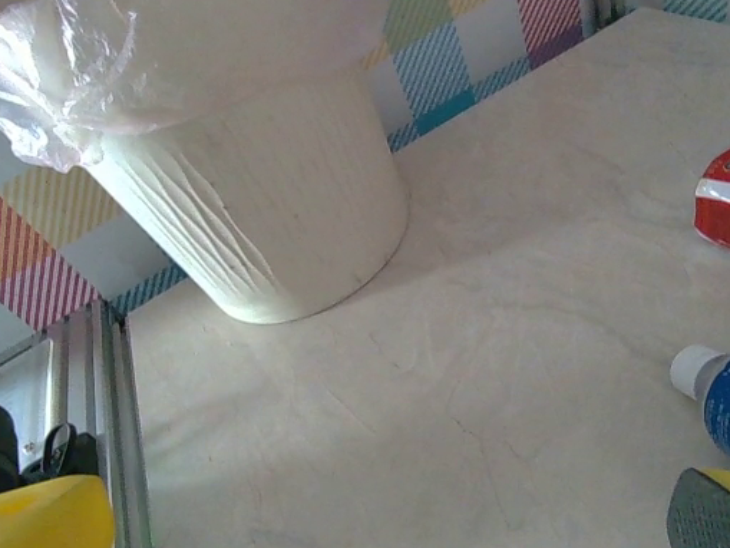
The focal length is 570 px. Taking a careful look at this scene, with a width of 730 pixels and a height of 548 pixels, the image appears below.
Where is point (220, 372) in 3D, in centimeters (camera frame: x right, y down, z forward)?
(-12.8, 8.7, 50.0)

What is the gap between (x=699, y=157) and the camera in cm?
46.2

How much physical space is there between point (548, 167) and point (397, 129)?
0.242 meters

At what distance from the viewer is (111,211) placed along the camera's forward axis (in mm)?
627

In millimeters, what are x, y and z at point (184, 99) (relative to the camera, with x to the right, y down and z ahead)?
(-109, -105, 346)

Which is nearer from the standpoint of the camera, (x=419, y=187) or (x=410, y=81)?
(x=419, y=187)

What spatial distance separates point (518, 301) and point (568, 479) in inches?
5.74

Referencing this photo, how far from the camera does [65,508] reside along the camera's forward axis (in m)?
0.082

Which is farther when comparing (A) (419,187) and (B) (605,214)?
(A) (419,187)

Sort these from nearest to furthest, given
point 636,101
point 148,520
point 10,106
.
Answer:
point 10,106
point 148,520
point 636,101

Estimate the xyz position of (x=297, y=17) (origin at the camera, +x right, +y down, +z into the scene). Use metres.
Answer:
(-0.042, -0.162, 0.360)

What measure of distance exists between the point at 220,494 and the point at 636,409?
29.0cm

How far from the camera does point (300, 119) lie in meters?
0.396

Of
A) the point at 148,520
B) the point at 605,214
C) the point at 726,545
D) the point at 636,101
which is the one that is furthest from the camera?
the point at 636,101

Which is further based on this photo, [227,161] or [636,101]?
[636,101]

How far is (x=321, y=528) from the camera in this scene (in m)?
0.358

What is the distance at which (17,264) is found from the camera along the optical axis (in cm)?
61.8

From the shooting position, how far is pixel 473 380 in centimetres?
39.3

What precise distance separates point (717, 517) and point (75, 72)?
0.362m

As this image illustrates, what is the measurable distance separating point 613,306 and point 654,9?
461 mm

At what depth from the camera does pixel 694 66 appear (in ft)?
1.806

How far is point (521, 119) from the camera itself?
598 mm

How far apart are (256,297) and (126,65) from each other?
0.709 feet
